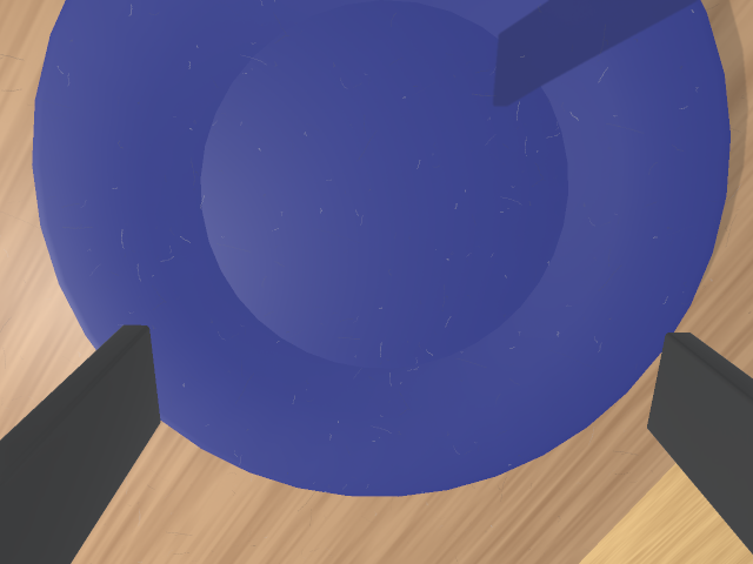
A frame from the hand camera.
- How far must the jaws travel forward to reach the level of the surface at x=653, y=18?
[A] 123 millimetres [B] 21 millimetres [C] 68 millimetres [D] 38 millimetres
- A
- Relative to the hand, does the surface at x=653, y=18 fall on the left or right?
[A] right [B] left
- A
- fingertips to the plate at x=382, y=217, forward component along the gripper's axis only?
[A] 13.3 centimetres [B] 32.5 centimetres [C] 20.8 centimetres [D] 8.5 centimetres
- A
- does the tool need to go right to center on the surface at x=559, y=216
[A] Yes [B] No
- A
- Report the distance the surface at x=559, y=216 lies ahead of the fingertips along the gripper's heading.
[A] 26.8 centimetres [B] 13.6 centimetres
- B
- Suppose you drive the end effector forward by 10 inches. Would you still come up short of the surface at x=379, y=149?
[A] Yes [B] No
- B
